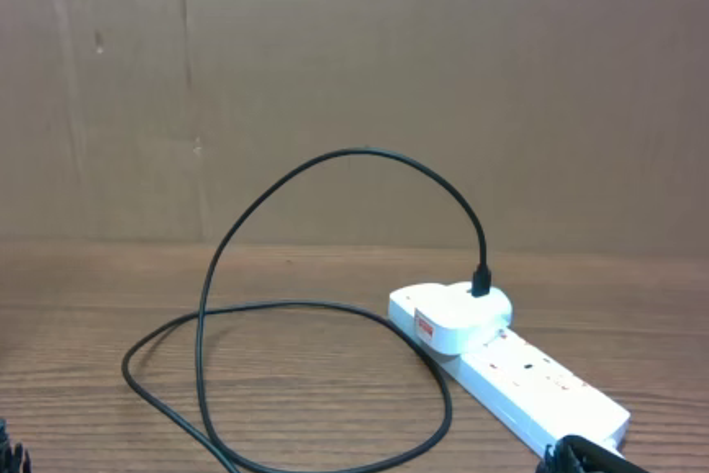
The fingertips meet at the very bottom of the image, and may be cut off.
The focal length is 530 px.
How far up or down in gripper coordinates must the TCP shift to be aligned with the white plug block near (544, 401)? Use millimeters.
148 mm down
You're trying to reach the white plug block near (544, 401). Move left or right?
right
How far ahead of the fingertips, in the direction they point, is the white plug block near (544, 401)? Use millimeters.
201 mm
